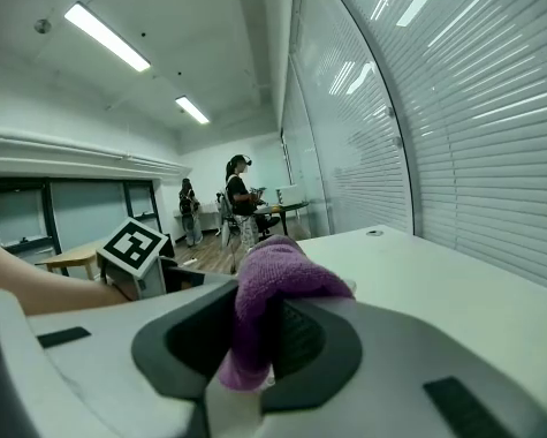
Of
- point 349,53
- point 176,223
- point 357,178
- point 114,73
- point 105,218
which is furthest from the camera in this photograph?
point 176,223

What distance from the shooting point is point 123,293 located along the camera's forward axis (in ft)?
0.53

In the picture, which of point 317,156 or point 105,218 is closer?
point 317,156

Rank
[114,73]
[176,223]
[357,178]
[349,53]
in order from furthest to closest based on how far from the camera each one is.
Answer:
[176,223] → [114,73] → [357,178] → [349,53]

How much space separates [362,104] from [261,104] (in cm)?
452.3

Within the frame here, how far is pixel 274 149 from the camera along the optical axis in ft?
14.61

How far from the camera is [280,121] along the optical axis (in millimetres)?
3563

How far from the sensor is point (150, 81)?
6.504 ft

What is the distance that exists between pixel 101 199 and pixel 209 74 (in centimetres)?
317.2

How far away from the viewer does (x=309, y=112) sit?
145.2 cm

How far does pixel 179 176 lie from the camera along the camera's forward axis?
4.50 meters

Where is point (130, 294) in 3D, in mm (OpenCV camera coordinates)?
(-161, 94, 158)

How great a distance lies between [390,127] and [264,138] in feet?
14.26

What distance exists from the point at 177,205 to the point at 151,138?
1.94 metres

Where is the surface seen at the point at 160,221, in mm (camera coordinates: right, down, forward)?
(-2846, 142, 3883)

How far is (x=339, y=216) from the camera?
1.36 meters

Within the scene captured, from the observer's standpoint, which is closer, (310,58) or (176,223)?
(310,58)

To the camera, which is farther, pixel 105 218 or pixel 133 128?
pixel 133 128

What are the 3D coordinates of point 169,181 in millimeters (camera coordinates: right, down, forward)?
(-2793, -964, 4107)

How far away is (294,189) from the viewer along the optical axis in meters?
2.29

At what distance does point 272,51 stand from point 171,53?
5.403ft

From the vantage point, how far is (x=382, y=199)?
72.5cm

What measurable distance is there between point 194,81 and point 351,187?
3562mm
